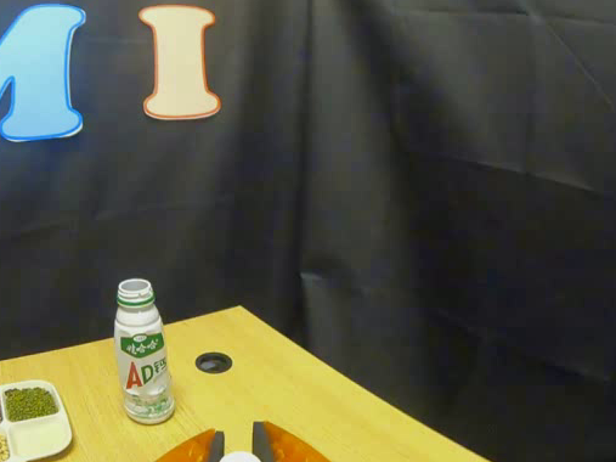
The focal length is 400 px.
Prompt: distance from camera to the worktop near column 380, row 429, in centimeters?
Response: It's 43.1 centimeters away.

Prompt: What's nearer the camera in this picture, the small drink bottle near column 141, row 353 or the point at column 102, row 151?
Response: Pretty sure it's the small drink bottle near column 141, row 353.

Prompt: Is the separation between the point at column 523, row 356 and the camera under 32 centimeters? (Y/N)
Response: N

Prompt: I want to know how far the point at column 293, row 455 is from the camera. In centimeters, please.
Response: Close to 10.6 centimeters.

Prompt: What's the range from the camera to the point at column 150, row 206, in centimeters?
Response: 72.1 centimeters or so.

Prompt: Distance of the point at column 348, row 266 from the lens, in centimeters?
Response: 90.1 centimeters.

